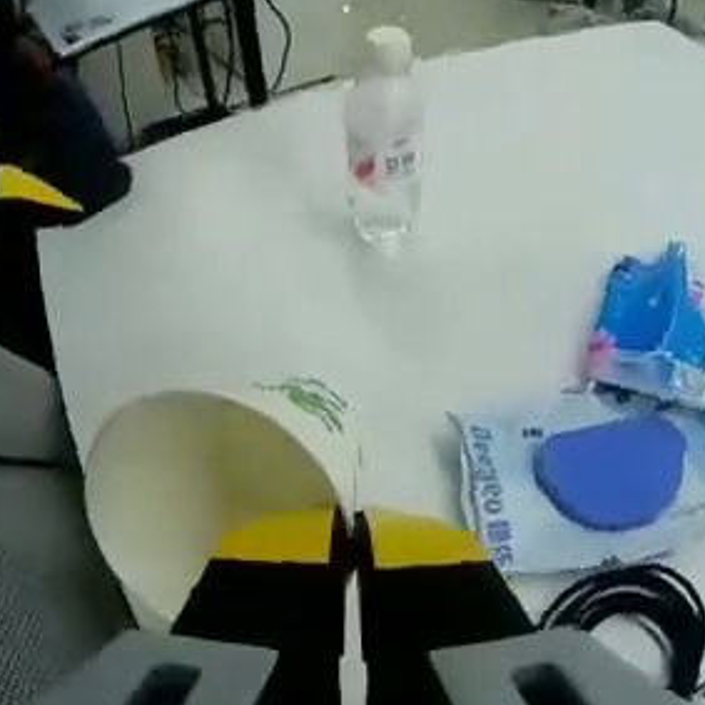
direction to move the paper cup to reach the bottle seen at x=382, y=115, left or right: right
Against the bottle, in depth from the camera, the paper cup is closer.
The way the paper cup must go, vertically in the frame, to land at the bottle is up.
